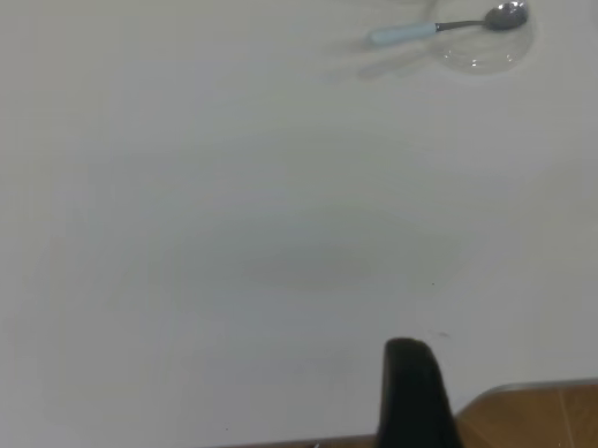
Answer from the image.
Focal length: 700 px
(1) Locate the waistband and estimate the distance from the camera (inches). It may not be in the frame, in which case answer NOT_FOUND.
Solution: NOT_FOUND
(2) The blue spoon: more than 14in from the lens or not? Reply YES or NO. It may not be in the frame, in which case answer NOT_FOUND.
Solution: YES
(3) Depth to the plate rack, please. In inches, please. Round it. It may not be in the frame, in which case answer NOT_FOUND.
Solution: NOT_FOUND
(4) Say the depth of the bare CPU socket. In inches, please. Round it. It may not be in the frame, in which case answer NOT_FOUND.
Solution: NOT_FOUND
